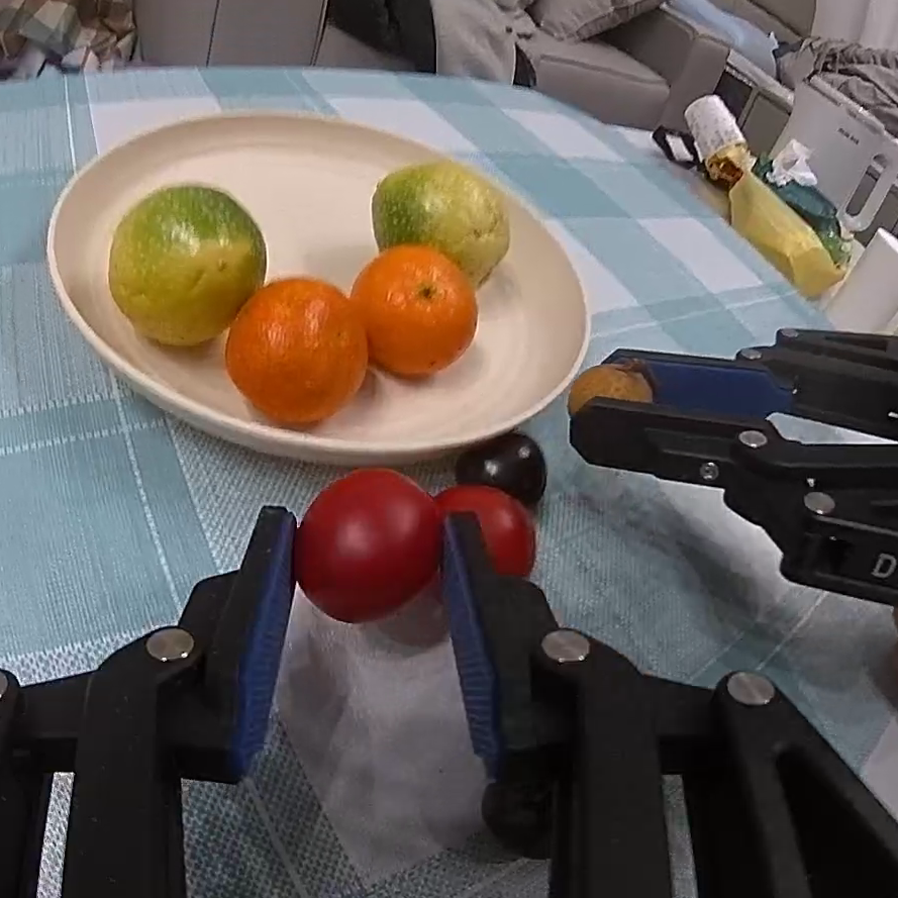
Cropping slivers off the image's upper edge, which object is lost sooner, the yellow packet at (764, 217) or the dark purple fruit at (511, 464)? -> the yellow packet
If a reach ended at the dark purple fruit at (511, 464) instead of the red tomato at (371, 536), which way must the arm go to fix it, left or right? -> left
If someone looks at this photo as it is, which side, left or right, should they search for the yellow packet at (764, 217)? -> right
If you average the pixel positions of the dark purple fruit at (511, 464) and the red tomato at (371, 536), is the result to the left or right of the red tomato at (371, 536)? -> right
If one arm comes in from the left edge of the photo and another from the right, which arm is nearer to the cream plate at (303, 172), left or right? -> left
